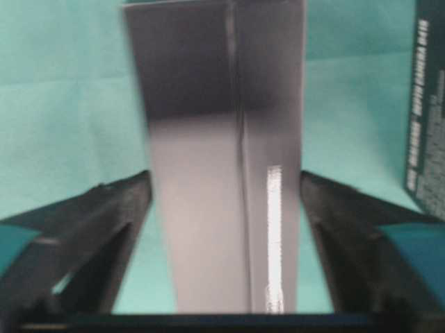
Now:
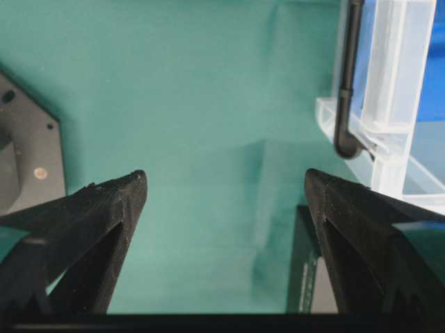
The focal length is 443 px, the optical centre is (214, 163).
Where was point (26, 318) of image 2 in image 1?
on the gripper
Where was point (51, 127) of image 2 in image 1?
out of view
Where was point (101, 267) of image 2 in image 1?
on the gripper
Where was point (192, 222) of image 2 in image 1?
out of view
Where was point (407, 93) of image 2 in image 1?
out of view
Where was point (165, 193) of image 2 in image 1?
out of view
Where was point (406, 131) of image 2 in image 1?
out of view
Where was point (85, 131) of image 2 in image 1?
out of view
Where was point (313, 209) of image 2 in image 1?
on the gripper
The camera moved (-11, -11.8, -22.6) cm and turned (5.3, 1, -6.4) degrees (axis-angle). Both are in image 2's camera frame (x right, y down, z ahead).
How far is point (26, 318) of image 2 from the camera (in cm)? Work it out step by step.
In image 1: it moves with the camera, so can't triangulate
Estimated depth ~ 8.7 cm
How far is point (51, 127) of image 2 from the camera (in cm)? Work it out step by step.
In image 1: out of view, so can't triangulate
Estimated depth ~ 38.3 cm
